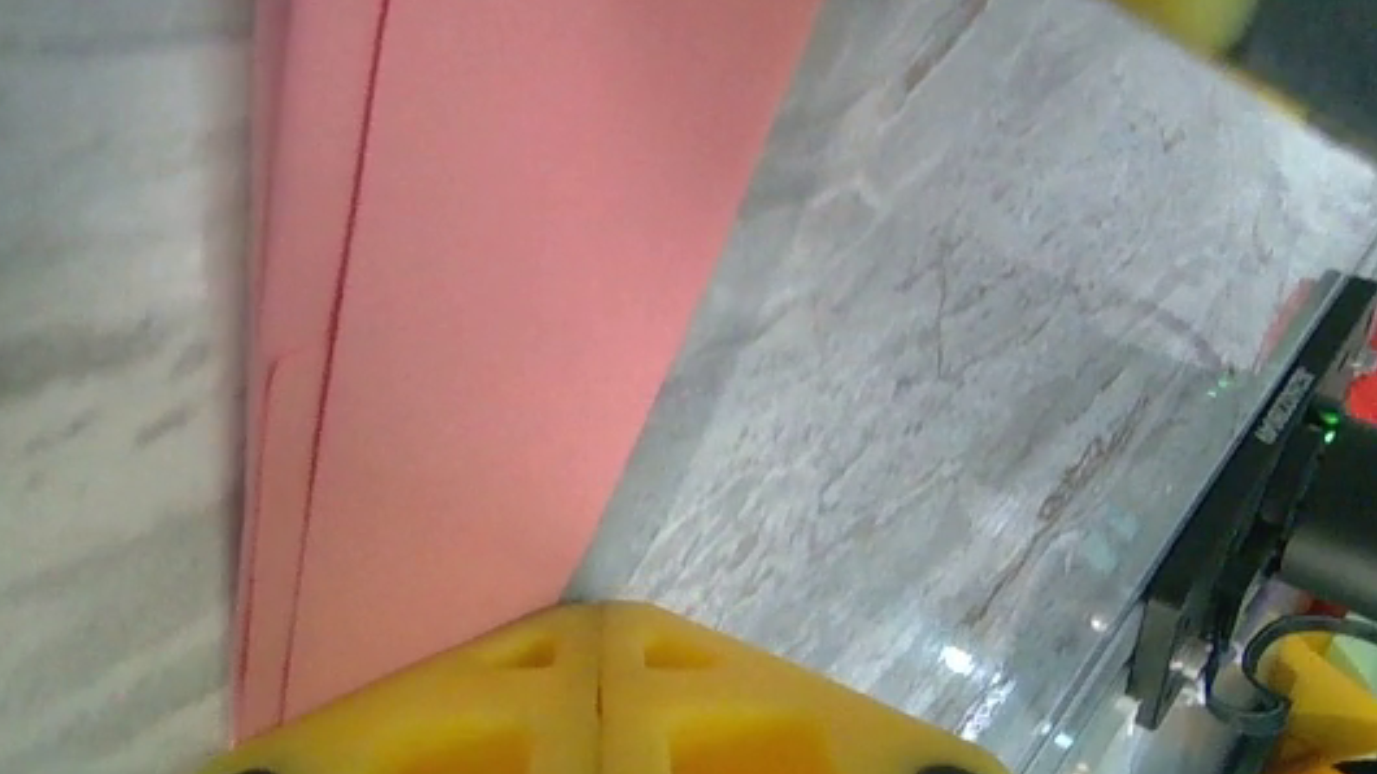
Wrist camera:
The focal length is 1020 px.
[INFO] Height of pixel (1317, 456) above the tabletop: 17 mm
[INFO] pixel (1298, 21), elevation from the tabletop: 41 mm
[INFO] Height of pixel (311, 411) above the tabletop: 0 mm
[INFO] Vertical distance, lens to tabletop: 52 mm
